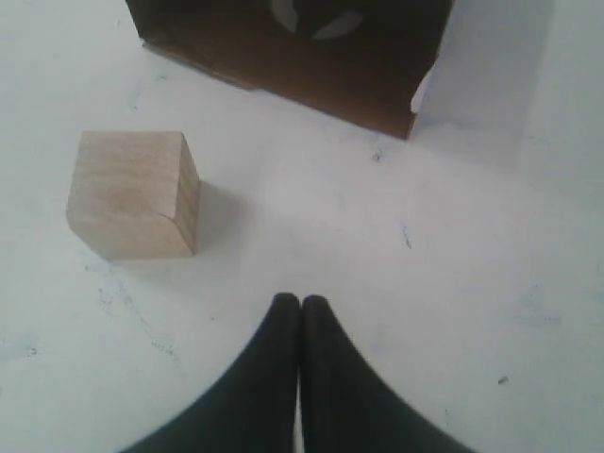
Where does the box at (361,75) sit, left or right, with respect to the gripper? Return JSON. -> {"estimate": "right"}
What up/down adjustment of the end effector, in its own frame, centers it on the box at (361,75), in millimeters? Return JSON. Use signs: + is up. -> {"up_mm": 40}
Would you say the cube is left or right of the gripper? Return JSON. -> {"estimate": "left"}
In gripper-forward terms, how far away is the box at (361,75) from the tips, in millimeters? Return JSON. -> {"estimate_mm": 275}
